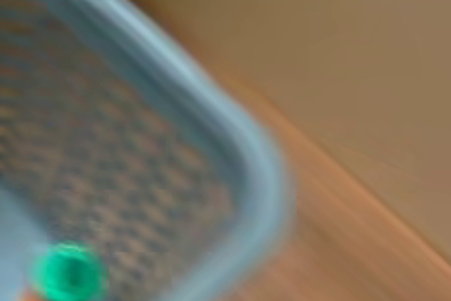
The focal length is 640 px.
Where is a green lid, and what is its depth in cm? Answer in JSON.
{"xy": [69, 266], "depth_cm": 40.8}
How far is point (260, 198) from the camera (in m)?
0.36
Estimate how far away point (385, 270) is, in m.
0.70
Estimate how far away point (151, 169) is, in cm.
45.0
